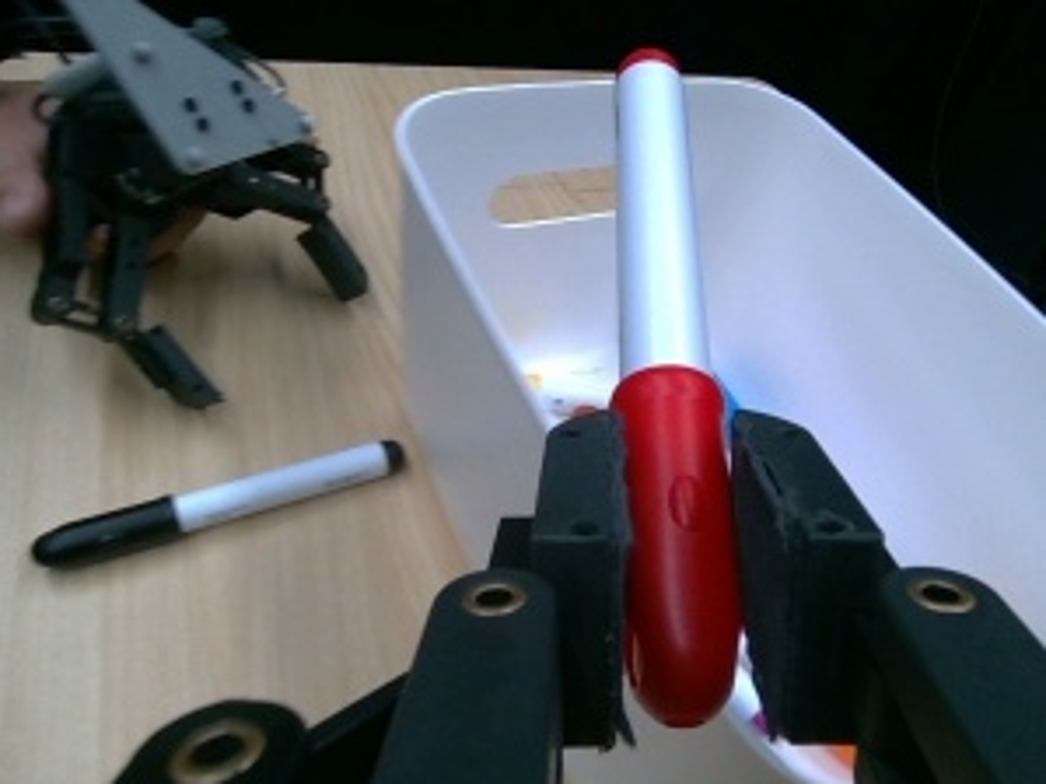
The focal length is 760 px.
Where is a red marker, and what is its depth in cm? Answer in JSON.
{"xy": [680, 610], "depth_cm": 8.6}
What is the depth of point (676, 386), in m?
0.105
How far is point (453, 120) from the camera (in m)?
0.269
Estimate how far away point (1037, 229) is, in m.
1.551
